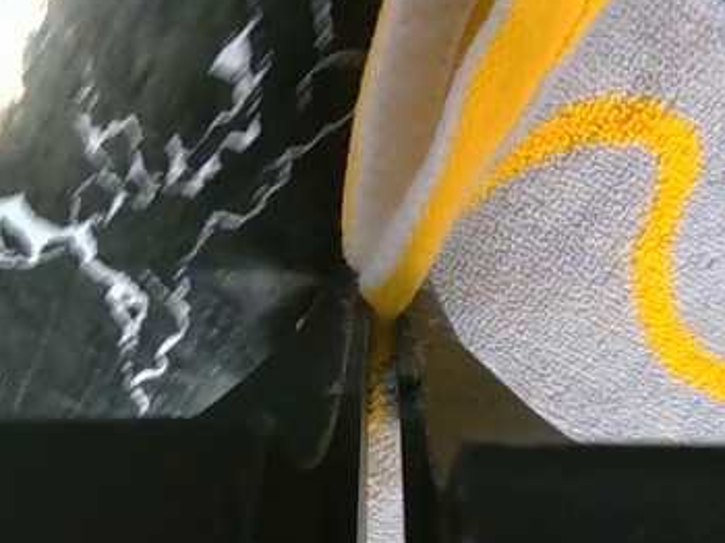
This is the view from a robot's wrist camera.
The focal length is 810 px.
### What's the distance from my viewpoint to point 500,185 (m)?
0.138 m

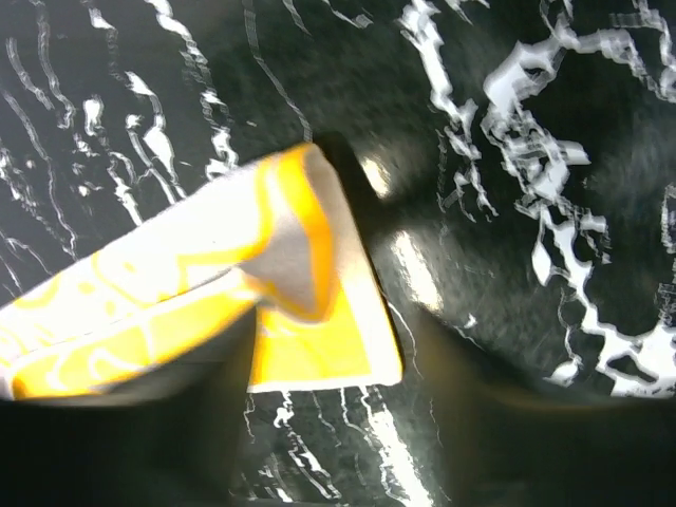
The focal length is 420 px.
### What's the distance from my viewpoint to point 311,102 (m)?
0.171 m

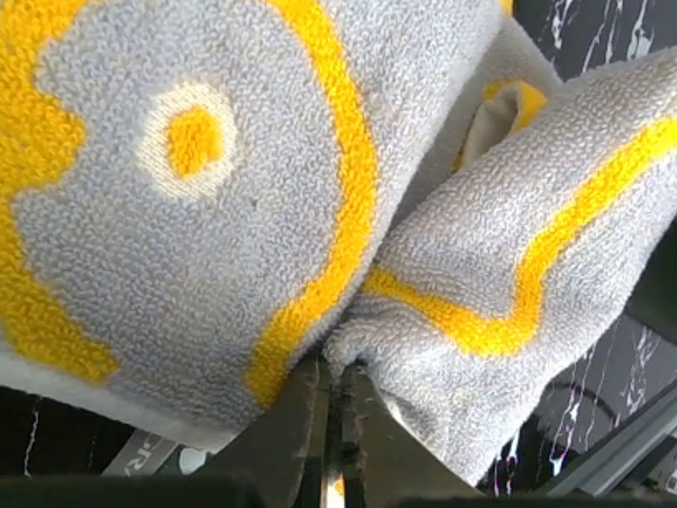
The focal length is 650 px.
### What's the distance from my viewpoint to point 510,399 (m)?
0.154 m

